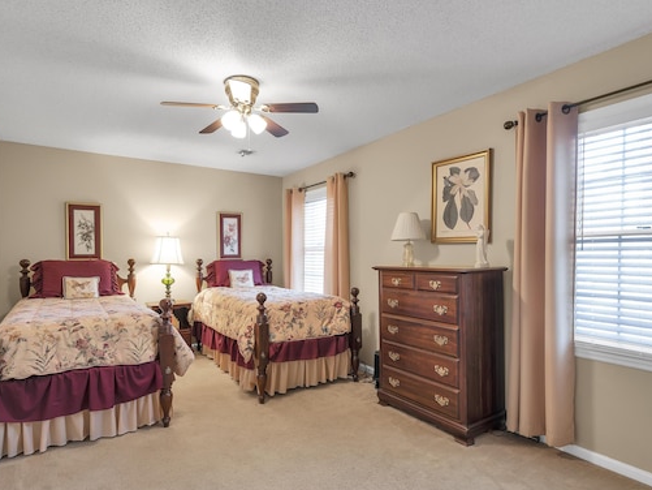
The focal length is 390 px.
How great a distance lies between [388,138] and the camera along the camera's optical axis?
417 centimetres

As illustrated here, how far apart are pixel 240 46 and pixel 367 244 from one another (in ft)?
8.44

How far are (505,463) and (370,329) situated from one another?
208cm

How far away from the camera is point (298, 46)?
2.39 m

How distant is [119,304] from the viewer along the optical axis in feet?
11.9

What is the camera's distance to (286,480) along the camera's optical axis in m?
2.19

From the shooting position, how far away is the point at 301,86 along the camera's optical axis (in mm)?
2962

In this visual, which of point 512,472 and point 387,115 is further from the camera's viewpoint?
point 387,115

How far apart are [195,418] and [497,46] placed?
3.34 m

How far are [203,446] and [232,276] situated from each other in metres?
2.80

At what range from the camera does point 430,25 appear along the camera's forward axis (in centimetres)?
220

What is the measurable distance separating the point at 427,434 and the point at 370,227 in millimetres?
2247

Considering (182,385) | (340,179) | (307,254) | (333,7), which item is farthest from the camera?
(307,254)

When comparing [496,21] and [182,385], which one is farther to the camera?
[182,385]

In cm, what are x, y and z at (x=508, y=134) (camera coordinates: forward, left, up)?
(302, -138, 83)

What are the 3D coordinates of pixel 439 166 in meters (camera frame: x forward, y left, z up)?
(3.56, -1.01, 0.70)

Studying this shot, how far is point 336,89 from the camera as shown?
3018 mm

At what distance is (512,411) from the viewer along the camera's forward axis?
2728mm

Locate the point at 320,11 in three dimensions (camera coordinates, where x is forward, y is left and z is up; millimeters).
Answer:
(2058, 29, 1204)

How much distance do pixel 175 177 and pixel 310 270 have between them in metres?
2.25

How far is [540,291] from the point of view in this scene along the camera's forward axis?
2.68 m

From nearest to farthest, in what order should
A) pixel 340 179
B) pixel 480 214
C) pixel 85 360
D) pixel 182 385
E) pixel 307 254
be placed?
pixel 85 360 < pixel 480 214 < pixel 182 385 < pixel 340 179 < pixel 307 254

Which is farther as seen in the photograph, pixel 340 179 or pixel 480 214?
pixel 340 179
